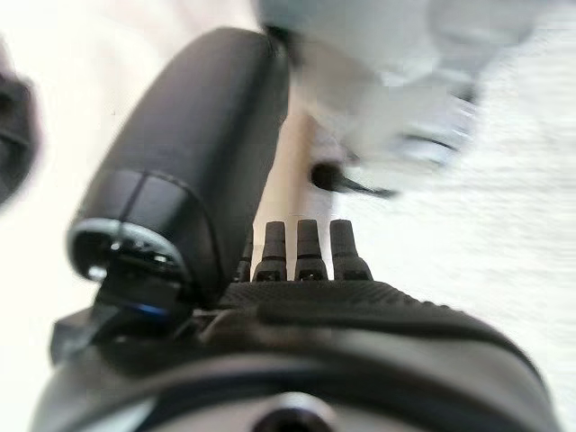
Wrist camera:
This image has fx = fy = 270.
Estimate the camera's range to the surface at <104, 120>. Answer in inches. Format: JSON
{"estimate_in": 13.2}
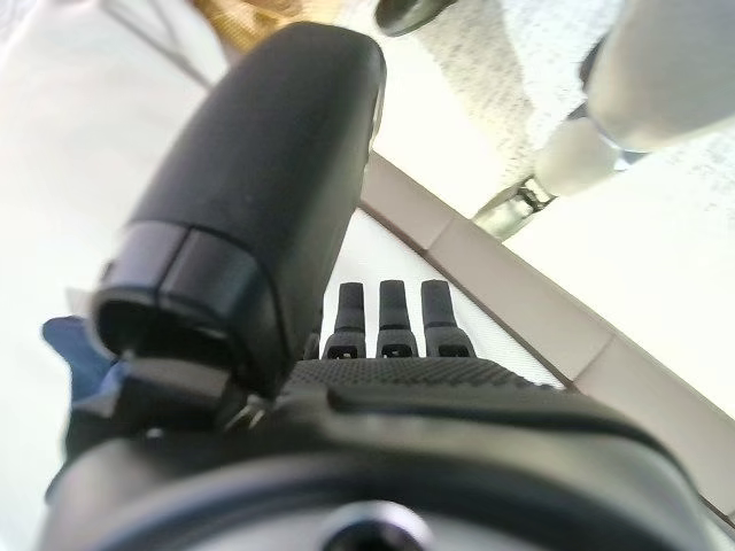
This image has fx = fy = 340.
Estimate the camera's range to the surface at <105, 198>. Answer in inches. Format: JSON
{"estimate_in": 16.3}
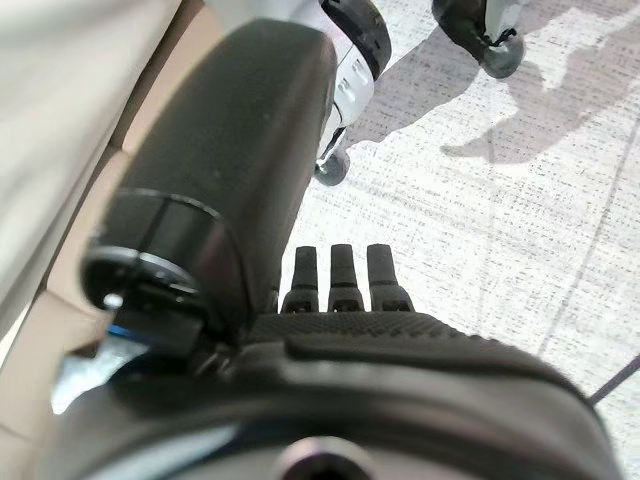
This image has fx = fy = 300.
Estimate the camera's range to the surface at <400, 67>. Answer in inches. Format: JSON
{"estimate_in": 23.6}
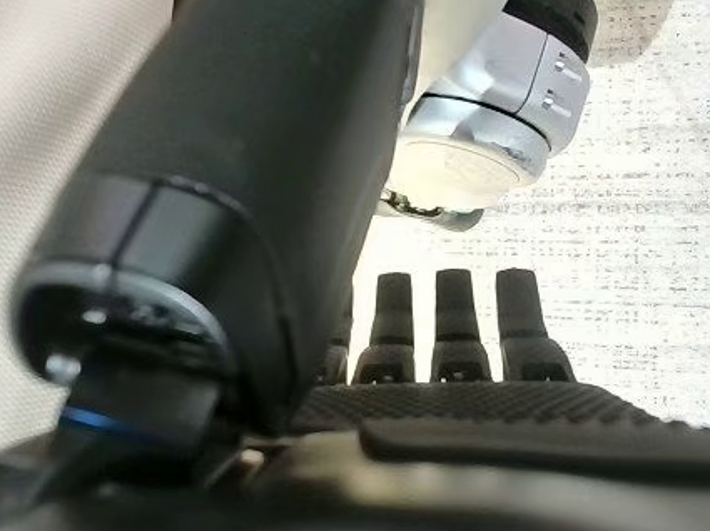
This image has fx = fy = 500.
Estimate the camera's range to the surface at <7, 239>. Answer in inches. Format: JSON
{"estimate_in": 13.2}
